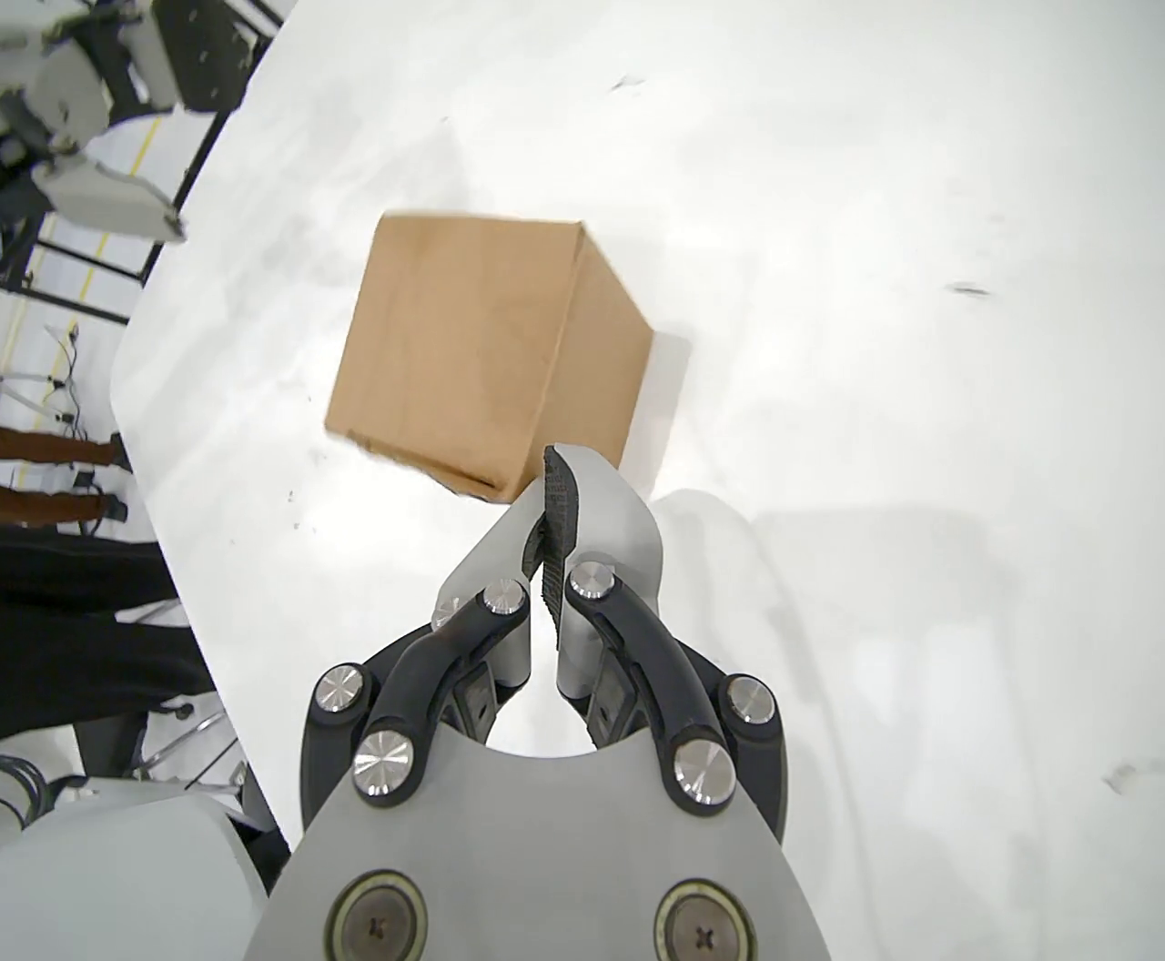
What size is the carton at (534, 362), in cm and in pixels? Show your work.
True span ≈ 10.9 cm
Edge pixels: (353, 314), (639, 390)
Span in pixels = √((639 − 353)² + (390 − 314)²) = 296 px
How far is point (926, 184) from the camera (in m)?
0.142
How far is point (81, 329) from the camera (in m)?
2.180
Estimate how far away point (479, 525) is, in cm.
21.7
